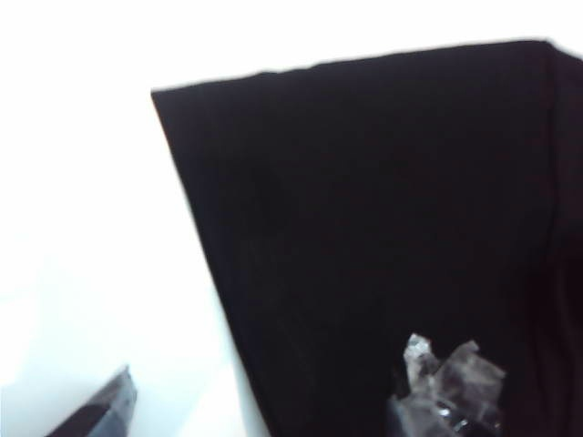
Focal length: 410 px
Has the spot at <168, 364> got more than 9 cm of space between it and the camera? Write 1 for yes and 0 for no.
1
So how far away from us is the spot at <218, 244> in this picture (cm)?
14.0
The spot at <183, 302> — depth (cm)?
13.2
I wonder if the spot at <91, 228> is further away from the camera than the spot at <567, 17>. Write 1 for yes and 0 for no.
0
